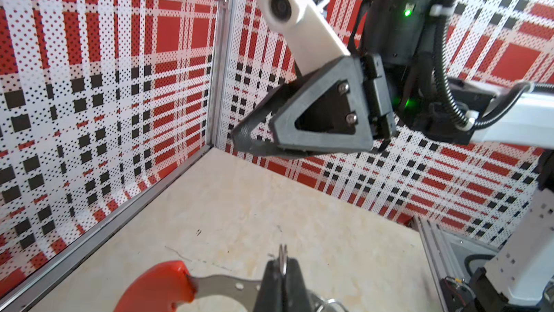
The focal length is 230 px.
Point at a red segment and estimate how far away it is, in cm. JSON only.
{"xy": [518, 58], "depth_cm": 53.6}
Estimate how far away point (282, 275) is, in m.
0.083
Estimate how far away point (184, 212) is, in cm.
55.0
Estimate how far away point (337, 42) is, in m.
0.193
